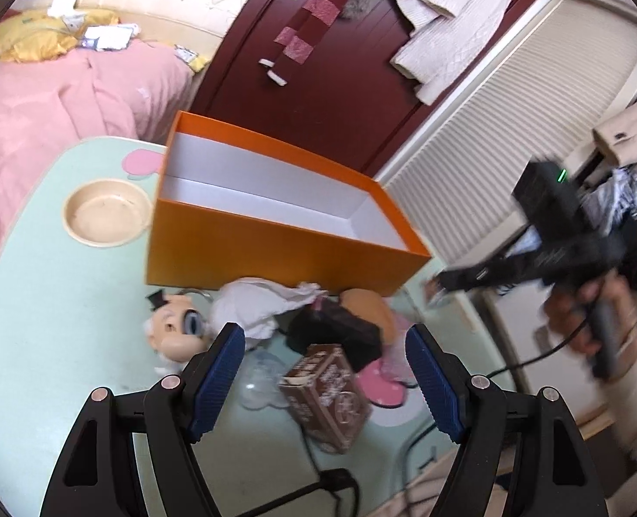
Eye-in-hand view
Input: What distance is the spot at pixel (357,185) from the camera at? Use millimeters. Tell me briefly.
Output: The spot at pixel (357,185) sits 313 mm from the camera.
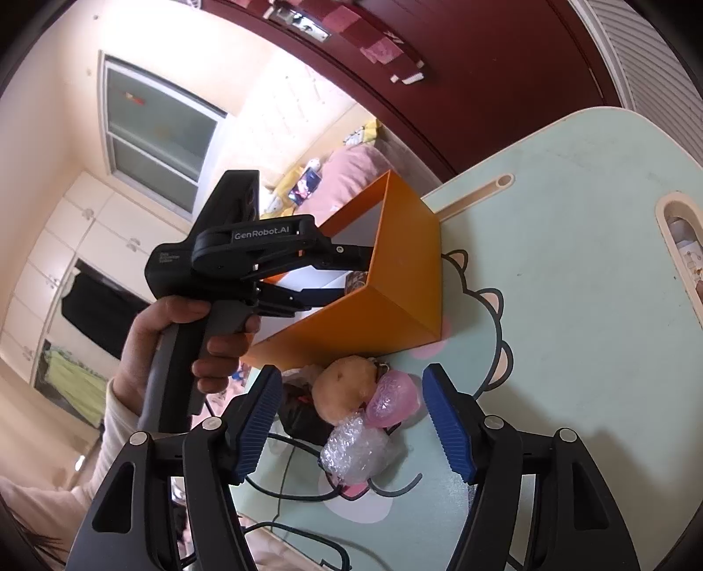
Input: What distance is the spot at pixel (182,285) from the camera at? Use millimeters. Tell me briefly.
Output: The spot at pixel (182,285) sits 150 mm from the camera.
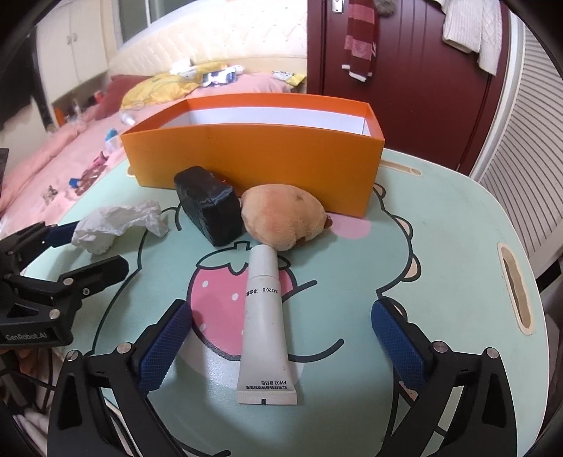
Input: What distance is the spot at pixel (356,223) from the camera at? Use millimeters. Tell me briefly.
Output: The spot at pixel (356,223) sits 162 mm from the camera.
